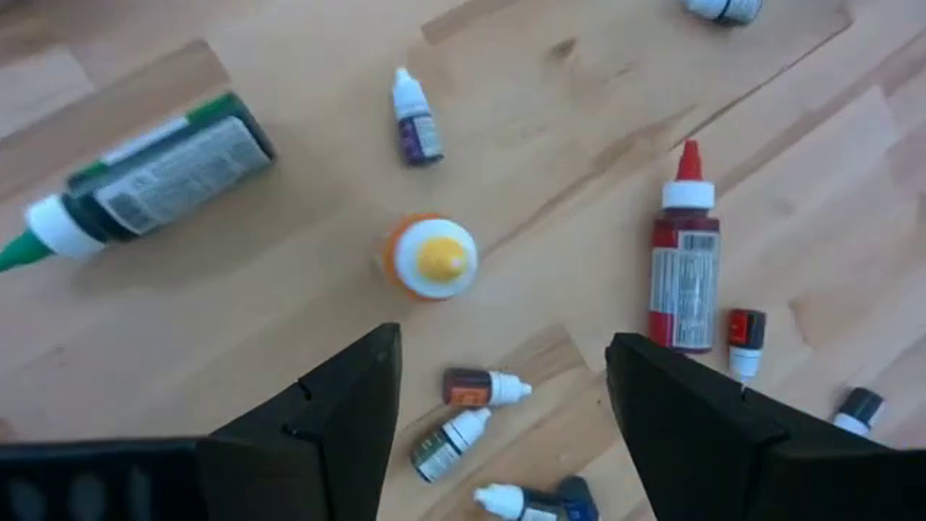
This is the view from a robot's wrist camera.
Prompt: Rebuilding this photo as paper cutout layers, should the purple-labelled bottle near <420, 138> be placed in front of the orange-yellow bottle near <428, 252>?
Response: no

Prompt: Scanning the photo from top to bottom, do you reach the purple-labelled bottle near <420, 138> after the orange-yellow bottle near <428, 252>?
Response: no

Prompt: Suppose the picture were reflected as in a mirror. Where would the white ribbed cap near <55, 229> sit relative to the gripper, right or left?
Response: right

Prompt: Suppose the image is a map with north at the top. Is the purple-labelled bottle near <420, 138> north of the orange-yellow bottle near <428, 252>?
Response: yes

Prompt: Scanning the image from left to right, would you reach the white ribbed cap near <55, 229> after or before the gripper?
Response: before

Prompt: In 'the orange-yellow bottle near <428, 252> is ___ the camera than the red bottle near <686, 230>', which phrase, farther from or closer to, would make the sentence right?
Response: closer to

